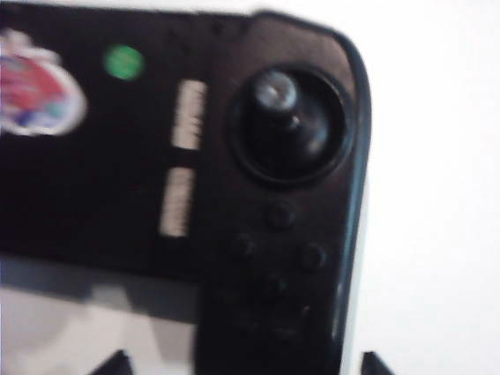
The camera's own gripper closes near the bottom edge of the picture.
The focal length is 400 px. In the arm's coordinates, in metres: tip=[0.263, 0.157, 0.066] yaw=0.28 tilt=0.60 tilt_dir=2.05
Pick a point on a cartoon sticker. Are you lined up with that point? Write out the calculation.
Cartoon sticker: at (44, 101)
Where the gripper would land, going straight down: (255, 357)
Error right in the picture ≈ -0.069 m
Error up in the picture ≈ 0.070 m
Picture right, in the arm's axes = (cos(yaw), sin(yaw)) = (cos(0.28), sin(0.28)) = (0.961, 0.276)
Picture up, in the arm's axes = (-sin(yaw), cos(yaw)) = (-0.276, 0.961)
Move = error right * picture right + error up * picture up = -0.069 * (0.961, 0.276) + 0.070 * (-0.276, 0.961) = (-0.086, 0.048) m
New position = tip + move = (0.263, 0.157) + (-0.086, 0.048) = (0.177, 0.205) m
Distance to move = sqrt((-0.086)^2 + 0.048^2) = 0.098 m
Lined up (within 0.02 m)? 0.098 >= 0.02, so no
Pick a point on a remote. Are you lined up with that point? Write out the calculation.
Remote: at (187, 147)
Where the gripper would land, going straight down: (255, 357)
Error right in the picture ≈ -0.023 m
Error up in the picture ≈ 0.055 m
Picture right, in the arm's axes = (cos(yaw), sin(yaw)) = (cos(0.28), sin(0.28)) = (0.961, 0.276)
Picture up, in the arm's axes = (-sin(yaw), cos(yaw)) = (-0.276, 0.961)
Move = error right * picture right + error up * picture up = -0.023 * (0.961, 0.276) + 0.055 * (-0.276, 0.961) = (-0.037, 0.047) m
New position = tip + move = (0.263, 0.157) + (-0.037, 0.047) = (0.226, 0.204) m
Distance to move = sqrt((-0.037)^2 + 0.047^2) = 0.060 m
Lined up (within 0.02 m)? 0.060 >= 0.02, so no
